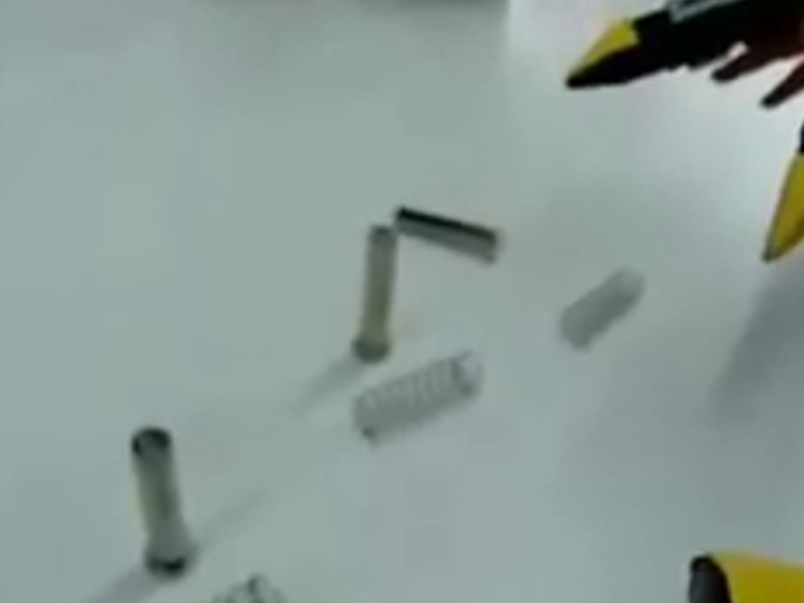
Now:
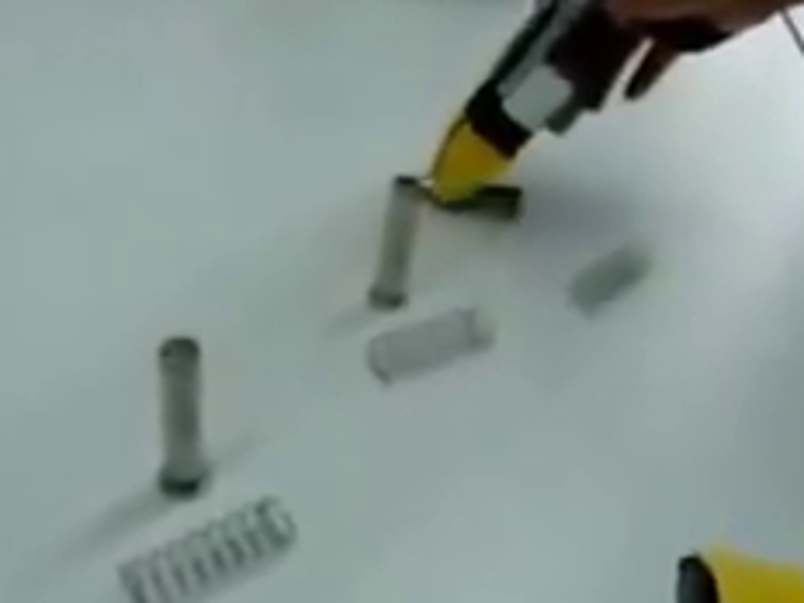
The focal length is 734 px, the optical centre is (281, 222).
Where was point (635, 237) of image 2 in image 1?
[625, 263]
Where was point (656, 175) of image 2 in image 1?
[643, 195]
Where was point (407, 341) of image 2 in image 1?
[393, 395]
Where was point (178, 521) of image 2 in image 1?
[167, 602]
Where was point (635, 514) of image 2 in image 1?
[632, 556]
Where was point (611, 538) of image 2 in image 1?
[608, 589]
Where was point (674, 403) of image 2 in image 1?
[669, 439]
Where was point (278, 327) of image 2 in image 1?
[261, 389]
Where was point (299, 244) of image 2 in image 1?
[279, 296]
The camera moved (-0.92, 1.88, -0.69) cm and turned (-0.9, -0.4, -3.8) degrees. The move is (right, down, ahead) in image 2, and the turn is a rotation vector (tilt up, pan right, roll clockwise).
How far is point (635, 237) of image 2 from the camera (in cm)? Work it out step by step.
Match in image 1: (625, 263)
Lens distortion: too large to triangulate
Estimated depth ≈ 37.0 cm
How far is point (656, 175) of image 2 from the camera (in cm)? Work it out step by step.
Match in image 1: (643, 195)
Lens distortion: too large to triangulate
Estimated depth ≈ 43.8 cm
